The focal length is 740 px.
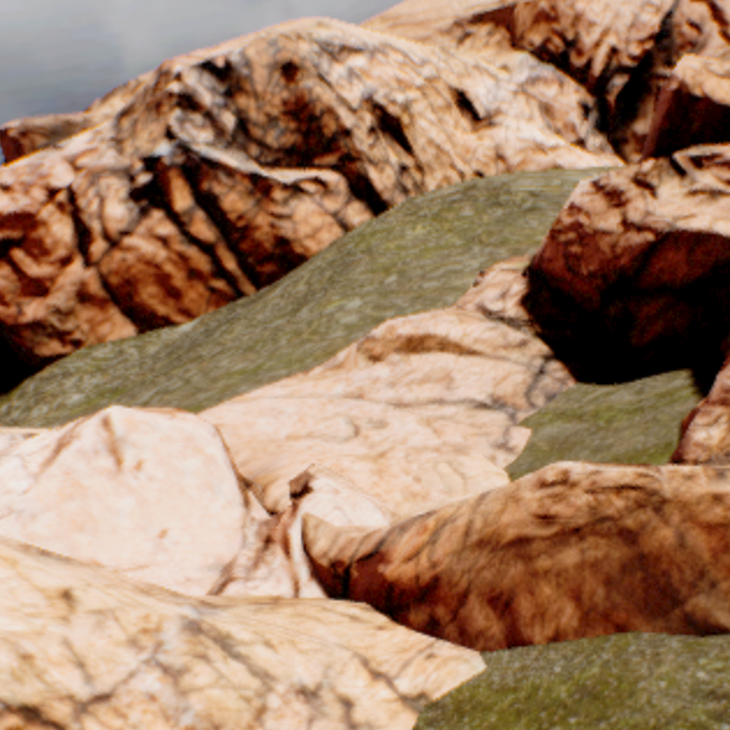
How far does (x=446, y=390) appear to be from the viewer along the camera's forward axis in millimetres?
17535

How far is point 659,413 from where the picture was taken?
44.2ft

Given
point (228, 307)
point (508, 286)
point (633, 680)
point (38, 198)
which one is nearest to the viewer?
point (633, 680)

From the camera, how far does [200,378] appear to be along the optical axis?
90.6 feet

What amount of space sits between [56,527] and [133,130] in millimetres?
40761

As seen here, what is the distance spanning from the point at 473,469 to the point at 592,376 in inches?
213

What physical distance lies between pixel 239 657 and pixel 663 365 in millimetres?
12629

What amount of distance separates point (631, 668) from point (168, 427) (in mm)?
8250

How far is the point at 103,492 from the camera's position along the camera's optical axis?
37.2ft

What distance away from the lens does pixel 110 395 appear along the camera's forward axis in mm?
35319

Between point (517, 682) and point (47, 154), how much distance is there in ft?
157

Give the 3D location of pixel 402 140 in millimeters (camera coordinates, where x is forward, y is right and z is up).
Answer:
(48284, 2454, 13323)

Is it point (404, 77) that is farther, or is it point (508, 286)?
point (404, 77)

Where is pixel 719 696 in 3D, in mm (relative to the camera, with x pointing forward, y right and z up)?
(5614, 2958, -2746)

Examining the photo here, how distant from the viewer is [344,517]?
11300 millimetres

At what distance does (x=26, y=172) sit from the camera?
4681 centimetres

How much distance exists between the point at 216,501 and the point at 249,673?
487cm

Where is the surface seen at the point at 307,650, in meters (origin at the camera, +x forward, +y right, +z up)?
(7.79, -0.64, -3.13)

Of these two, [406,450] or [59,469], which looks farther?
[406,450]

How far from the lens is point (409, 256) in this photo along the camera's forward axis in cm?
3360

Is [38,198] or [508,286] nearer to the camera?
[508,286]

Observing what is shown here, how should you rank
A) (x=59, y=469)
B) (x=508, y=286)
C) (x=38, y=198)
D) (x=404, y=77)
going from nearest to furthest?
(x=59, y=469) < (x=508, y=286) < (x=38, y=198) < (x=404, y=77)

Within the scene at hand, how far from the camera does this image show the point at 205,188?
43834mm
